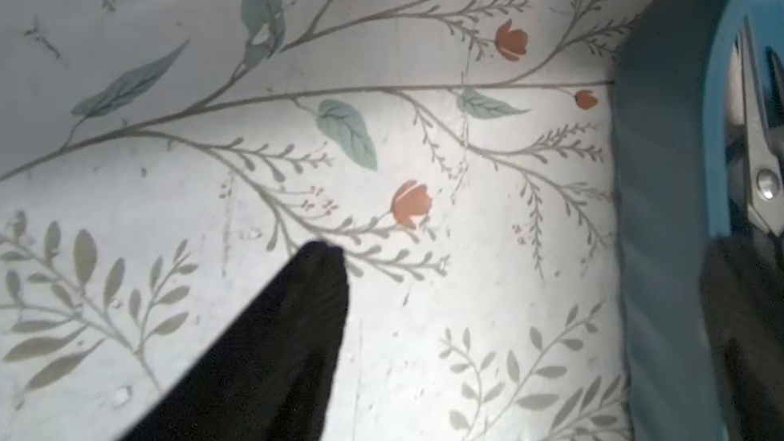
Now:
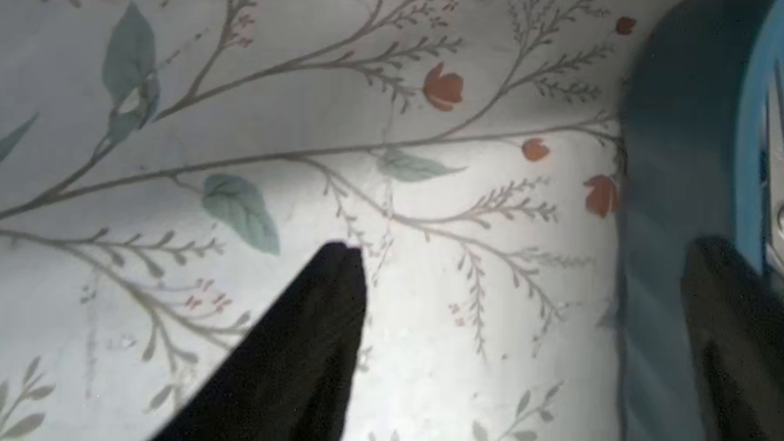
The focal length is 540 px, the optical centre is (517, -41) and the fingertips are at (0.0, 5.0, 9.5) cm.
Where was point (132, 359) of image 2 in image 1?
[258, 248]
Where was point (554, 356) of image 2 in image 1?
[598, 277]
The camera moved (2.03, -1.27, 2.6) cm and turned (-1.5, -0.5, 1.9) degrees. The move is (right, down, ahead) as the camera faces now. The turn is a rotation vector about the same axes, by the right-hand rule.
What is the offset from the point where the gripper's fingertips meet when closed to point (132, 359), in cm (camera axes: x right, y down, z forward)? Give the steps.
Same point in image 1: (258, 248)
Lens distortion: small
With the camera's turn undone = (258, 248) rotated by (1.5, 0.5, -1.9) degrees = (277, 237)
Disparity in x = 277 - 132 = 145 px
Pixels from centre = 277 - 517 = -240 px
Depth = (focal length × move right - pixels from centre × move ahead) / disparity = (540 × 2.03 - (-240) × 2.6) / 145 = (1096.2 - (-624)) / 145 = 1720.2 / 145 = 11.9 cm
Right of the camera ≈ -8.5 cm
Down from the camera ≈ 8.3 cm
From the fingertips = (right, down, depth) - fingertips = (-8.5, 8.3, 11.9) - (0.0, 5.0, 9.5) = (-8.5, 3.3, 2.4) cm
Would the fingertips close on that exact spot? no
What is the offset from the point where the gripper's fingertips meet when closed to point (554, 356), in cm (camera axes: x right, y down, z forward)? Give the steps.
Same point in image 1: (598, 277)
Lens distortion: small
With the camera's turn undone = (598, 277) rotated by (1.5, 0.5, -1.9) degrees = (612, 256)
Disparity in y = 256 - 356 = -100 px
Pixels from centre = 256 - (-41) = 297 px
Depth = (focal length × move down - pixels from centre × move ahead) / disparity = (540 × (-1.27) - 297 × 2.6) / (-100) = (-685.8 - 772.2) / (-100) = -1458 / (-100) = 14.6 cm
Right of the camera ≈ 1.0 cm
Down from the camera ≈ 10.1 cm
From the fingertips = (right, down, depth) - fingertips = (1.0, 10.1, 14.6) - (0.0, 5.0, 9.5) = (1.0, 5.1, 5.1) cm
Would the fingertips close on that exact spot? no
